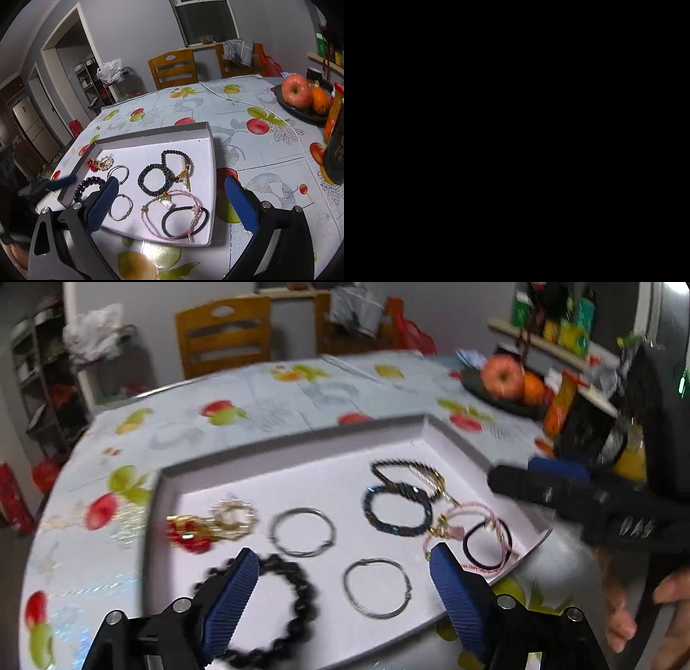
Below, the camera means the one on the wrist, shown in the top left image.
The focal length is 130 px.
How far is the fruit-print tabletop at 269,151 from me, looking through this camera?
17.9 cm.
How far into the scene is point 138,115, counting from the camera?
43.0 cm.
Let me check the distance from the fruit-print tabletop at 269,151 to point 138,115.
38.6 cm.
